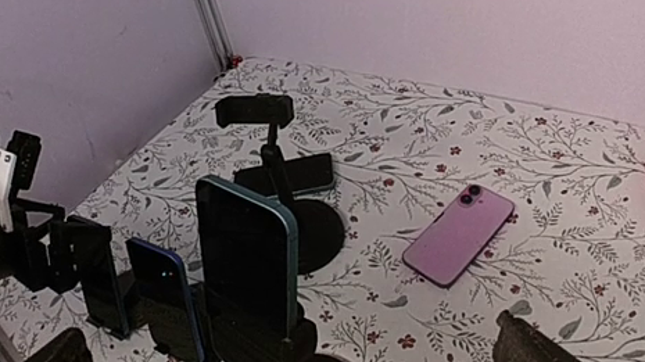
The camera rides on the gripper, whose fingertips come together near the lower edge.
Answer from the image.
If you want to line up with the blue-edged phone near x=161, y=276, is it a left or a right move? From what I can see, left.
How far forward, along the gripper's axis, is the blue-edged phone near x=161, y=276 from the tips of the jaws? Close to 9.8in.
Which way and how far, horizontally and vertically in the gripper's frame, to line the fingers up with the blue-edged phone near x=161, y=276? It's 4.6in to the left and 8.8in down in the gripper's frame.
